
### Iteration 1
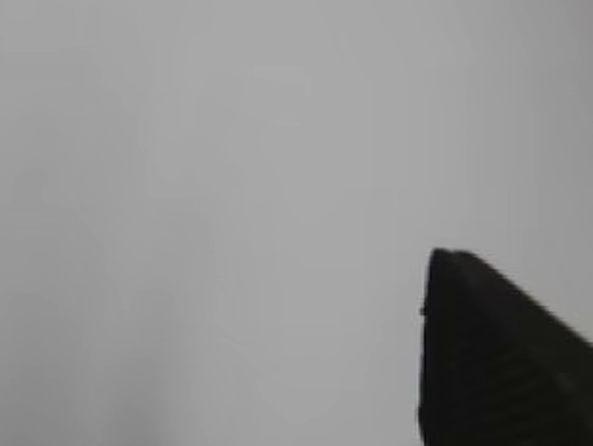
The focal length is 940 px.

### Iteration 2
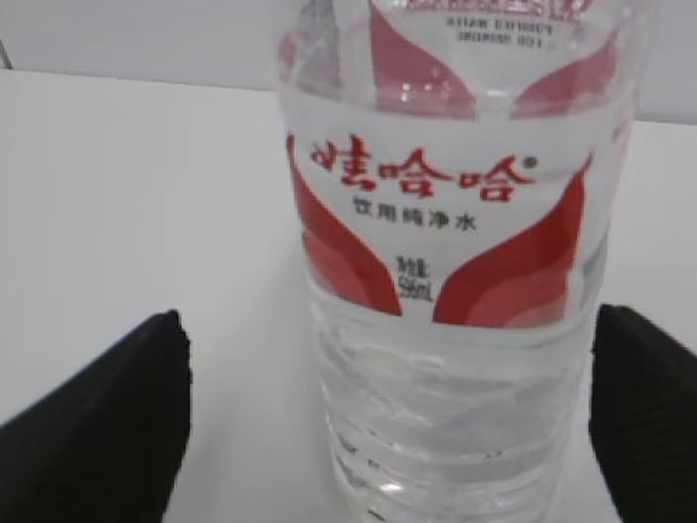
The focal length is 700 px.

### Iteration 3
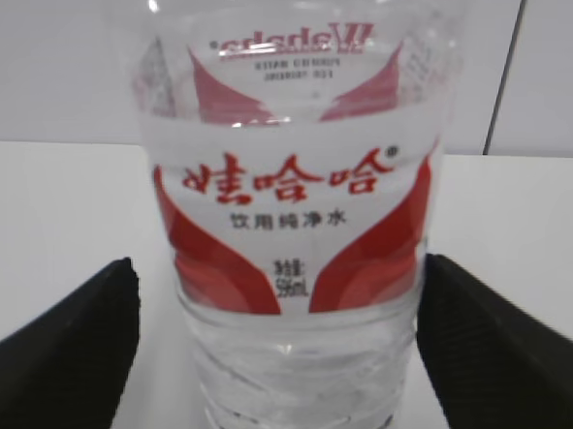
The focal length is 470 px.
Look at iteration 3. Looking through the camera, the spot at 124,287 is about 11 centimeters away.
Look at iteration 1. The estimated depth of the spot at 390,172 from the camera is 48 centimeters.
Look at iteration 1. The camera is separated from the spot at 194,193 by 45 centimeters.
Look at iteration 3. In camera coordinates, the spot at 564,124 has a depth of 32 centimeters.
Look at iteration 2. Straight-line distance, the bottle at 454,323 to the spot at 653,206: 20 centimeters.
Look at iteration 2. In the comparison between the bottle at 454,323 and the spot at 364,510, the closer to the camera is the bottle at 454,323.
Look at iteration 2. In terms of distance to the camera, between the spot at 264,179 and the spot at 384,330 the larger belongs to the spot at 264,179.
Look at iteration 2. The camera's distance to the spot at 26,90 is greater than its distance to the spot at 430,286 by 28 centimeters.
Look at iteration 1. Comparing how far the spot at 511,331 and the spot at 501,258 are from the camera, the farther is the spot at 501,258.
